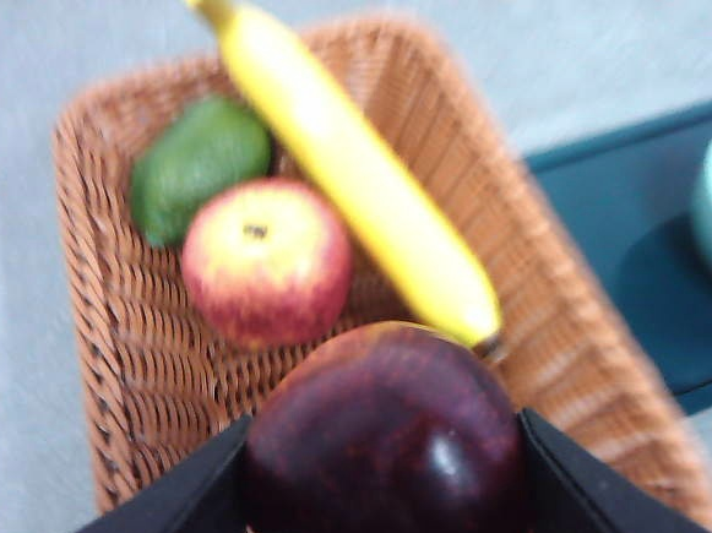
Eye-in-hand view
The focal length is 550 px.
how far is the basket located at x=124, y=369 from the yellow banana located at x=356, y=184 in real life
(A) 2.2 inches
(B) 4.9 inches
(B) 4.9 inches
The green fruit located at x=199, y=148 is how far from the camera?
(A) 6.0 inches
(B) 10.0 inches
(C) 2.1 inches
(D) 3.5 inches
(B) 10.0 inches
How do the plum and the red-orange fruit located at x=268, y=259 compare, which is closer to the camera?
(A) the red-orange fruit
(B) the plum
(B) the plum
